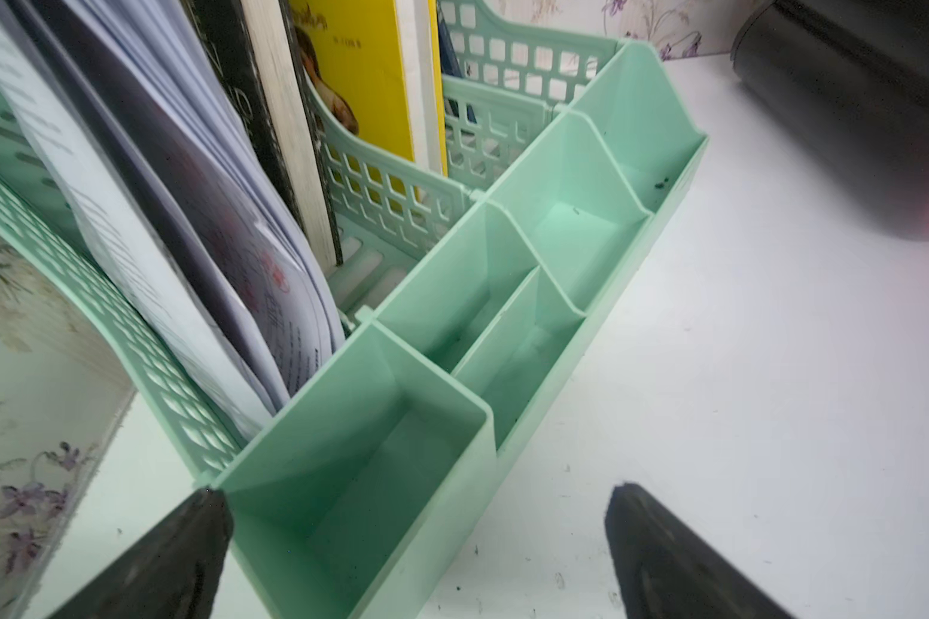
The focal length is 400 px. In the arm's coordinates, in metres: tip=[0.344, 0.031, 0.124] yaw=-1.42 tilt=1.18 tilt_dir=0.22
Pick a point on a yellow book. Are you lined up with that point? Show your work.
Yellow book: pixel (349, 46)
Going straight down, the gripper lands at: (442, 541)
Gap right in the image ≈ -0.042 m
Gap up in the image ≈ 0.242 m
Image right, in the arm's axes = (cos(yaw), sin(yaw)) = (cos(-1.42), sin(-1.42)) = (0.150, -0.989)
Image up, in the arm's axes = (-sin(yaw), cos(yaw)) = (0.989, 0.150)
Move = gap right × image right + gap up × image up = -0.042 × (0.150, -0.989) + 0.242 × (0.989, 0.150) = (0.233, 0.078) m
New position = tip + move = (0.344, 0.031) + (0.233, 0.078) = (0.577, 0.109) m
Distance to move = √(0.233² + 0.078²) = 0.246 m
Lined up (within 0.02 m)? 0.246 ≥ 0.02, so no
